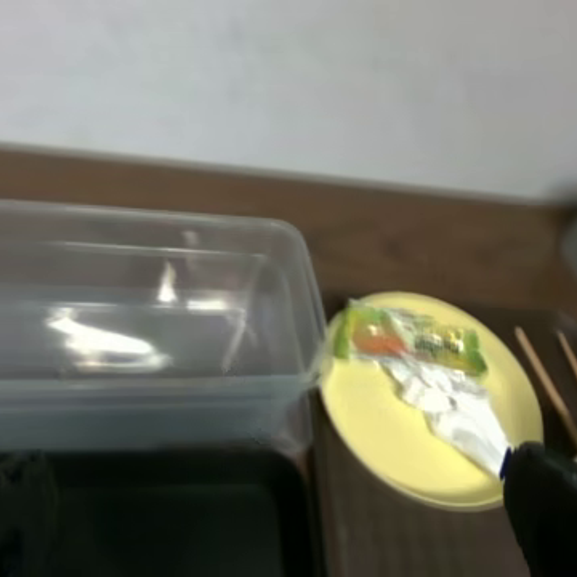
Which way should the black tray at (194, 512) slide to reach the nearer side edge of the photo, right or left? Answer in JSON. -> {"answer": "left"}
If you cut the picture in two and binned the half without the part of the black tray at (194, 512), which half, left or right, did you bin? Answer in JSON. -> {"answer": "right"}
Is the pixel column number of the plate at (411, 459) lower than that of the image's centre column? Answer in JSON. -> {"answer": "no"}
